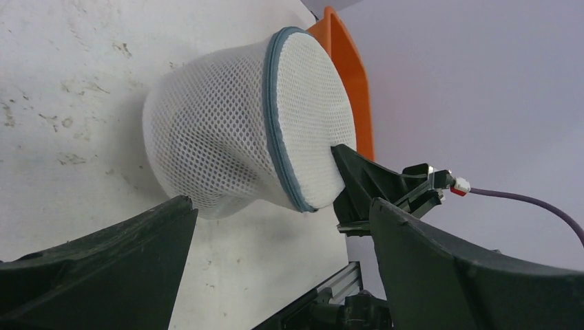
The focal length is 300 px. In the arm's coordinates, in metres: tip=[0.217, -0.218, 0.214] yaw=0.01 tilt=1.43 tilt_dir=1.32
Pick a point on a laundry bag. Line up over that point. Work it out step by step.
Laundry bag: pixel (248, 116)
Spot straight below the gripper: (69, 233)
Error right in the image ≈ 0.020 m
Error up in the image ≈ 0.073 m
Image right, in the arm's axes = (cos(yaw), sin(yaw)) = (cos(0.01), sin(0.01)) = (1.000, 0.010)
Image up, in the arm's axes = (-sin(yaw), cos(yaw)) = (-0.010, 1.000)
Move = error right × image right + error up × image up = 0.020 × (1.000, 0.010) + 0.073 × (-0.010, 1.000) = (0.019, 0.073) m
Target = tip + move = (0.217, -0.218) + (0.019, 0.073) = (0.236, -0.145) m
Length of the move = √(0.019² + 0.073²) = 0.075 m
Lined up before moving (within 0.02 m)? 0.075 ≥ 0.02, so no
